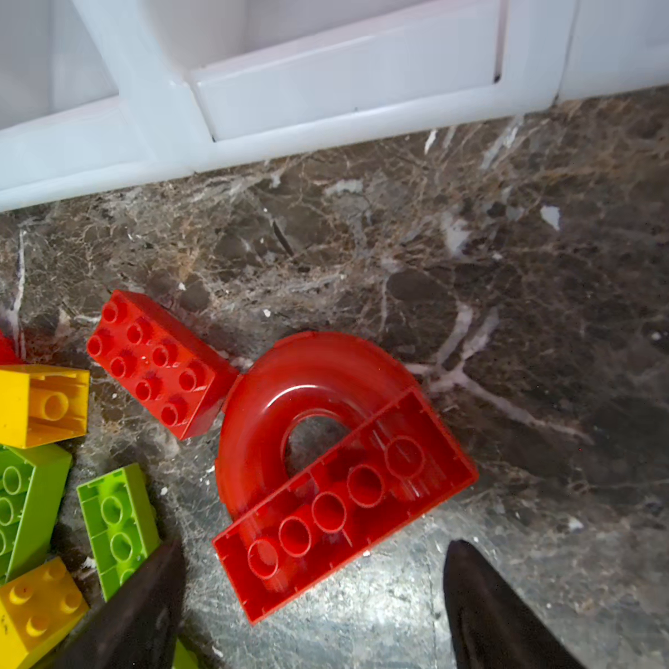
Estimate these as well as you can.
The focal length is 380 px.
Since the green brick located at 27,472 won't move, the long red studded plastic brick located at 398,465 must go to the left in the image to meet it.
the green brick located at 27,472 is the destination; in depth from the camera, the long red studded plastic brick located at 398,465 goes farther
